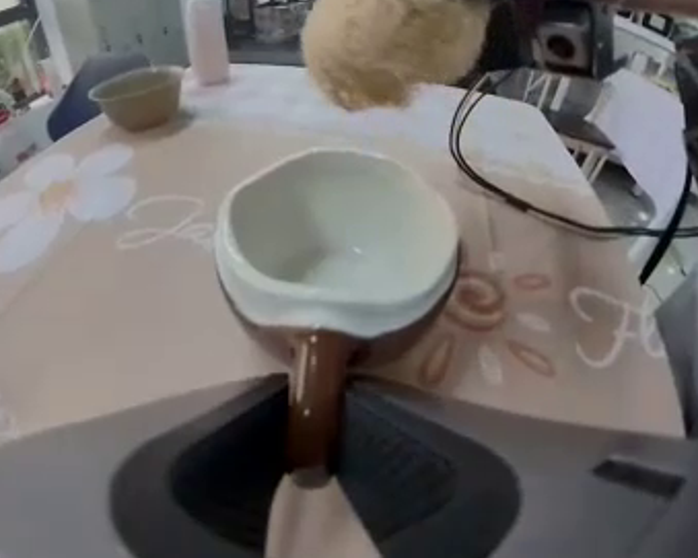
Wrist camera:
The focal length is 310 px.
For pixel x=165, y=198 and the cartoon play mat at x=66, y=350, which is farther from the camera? This image doesn't seem to have a cartoon play mat in it.
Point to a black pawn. I can't see the black pawn here.
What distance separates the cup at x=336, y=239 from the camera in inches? 5.7 inches
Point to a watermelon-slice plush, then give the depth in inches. I can't find the watermelon-slice plush in this picture.
